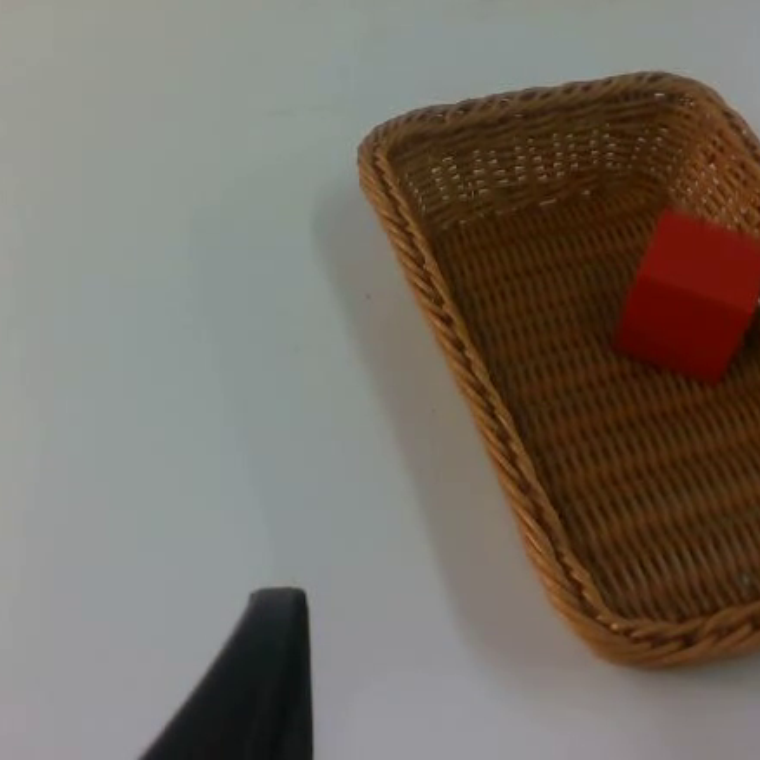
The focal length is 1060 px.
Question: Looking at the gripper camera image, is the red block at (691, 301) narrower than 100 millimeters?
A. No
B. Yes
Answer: B. Yes

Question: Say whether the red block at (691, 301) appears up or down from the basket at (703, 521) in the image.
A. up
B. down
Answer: A. up

